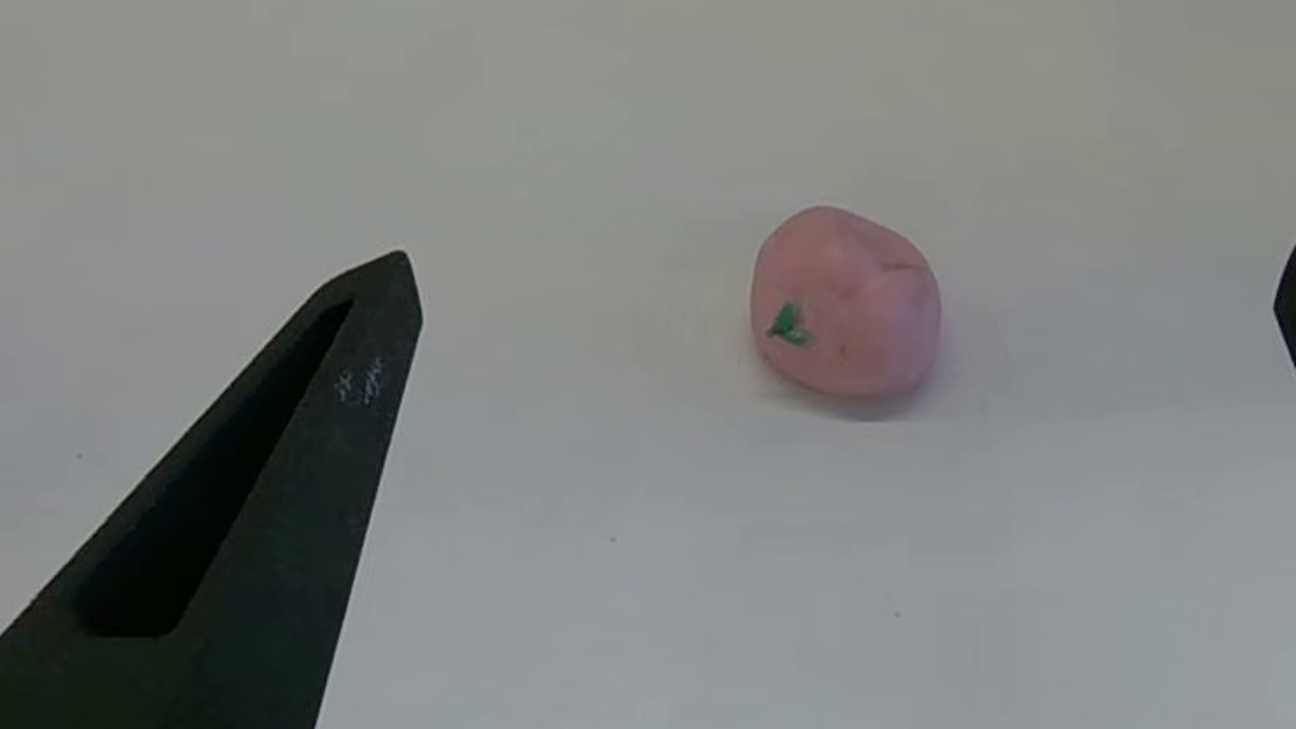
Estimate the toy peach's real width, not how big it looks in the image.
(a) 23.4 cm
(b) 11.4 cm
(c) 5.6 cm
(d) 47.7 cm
(c) 5.6 cm
